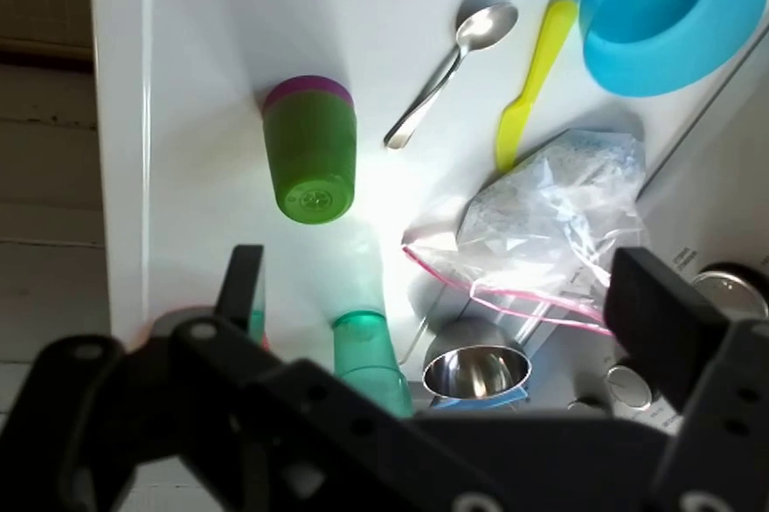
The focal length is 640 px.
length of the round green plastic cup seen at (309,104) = 11.7 centimeters
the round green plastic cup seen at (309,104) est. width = 6.5 centimeters
